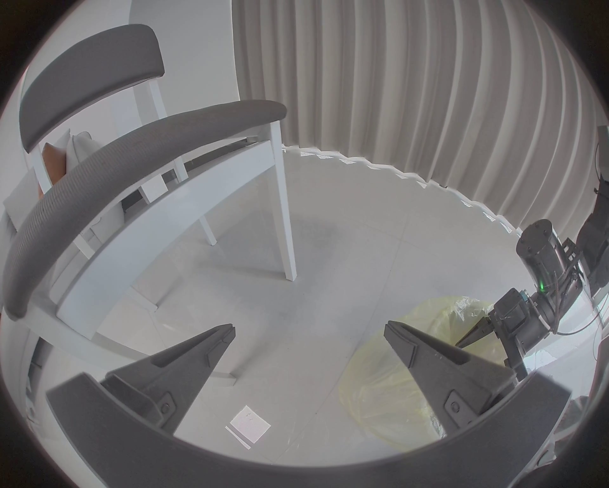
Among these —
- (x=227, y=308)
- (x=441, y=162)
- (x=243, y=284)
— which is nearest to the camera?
(x=227, y=308)

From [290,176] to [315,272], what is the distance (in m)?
0.75

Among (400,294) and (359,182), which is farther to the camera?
(359,182)

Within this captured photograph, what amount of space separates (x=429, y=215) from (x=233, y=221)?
986mm

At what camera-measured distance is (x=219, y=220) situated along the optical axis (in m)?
0.73

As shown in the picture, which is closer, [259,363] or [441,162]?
[259,363]

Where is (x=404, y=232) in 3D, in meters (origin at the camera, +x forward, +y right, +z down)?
(0.640, 0.431, -0.052)

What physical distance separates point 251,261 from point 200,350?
1.709ft

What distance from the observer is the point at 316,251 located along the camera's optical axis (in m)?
0.59

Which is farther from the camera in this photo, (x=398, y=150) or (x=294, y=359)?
(x=398, y=150)

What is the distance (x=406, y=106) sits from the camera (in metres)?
0.76

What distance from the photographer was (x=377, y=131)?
938mm

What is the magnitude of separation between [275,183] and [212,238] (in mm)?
462

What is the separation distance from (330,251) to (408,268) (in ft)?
0.94

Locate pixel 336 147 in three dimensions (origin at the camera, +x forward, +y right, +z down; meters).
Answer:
(1.262, 0.272, -0.823)

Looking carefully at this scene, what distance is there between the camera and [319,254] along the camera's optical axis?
0.57 meters

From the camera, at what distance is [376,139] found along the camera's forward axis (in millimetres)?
988

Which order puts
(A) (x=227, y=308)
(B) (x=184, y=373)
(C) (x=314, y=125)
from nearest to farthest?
1. (B) (x=184, y=373)
2. (A) (x=227, y=308)
3. (C) (x=314, y=125)

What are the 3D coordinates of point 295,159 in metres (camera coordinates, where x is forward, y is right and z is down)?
(1.276, -0.072, -0.711)

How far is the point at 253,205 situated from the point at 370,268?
0.62 meters

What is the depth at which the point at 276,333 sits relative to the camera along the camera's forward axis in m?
0.40

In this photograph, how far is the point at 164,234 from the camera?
0.12 m

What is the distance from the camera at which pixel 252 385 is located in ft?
1.00
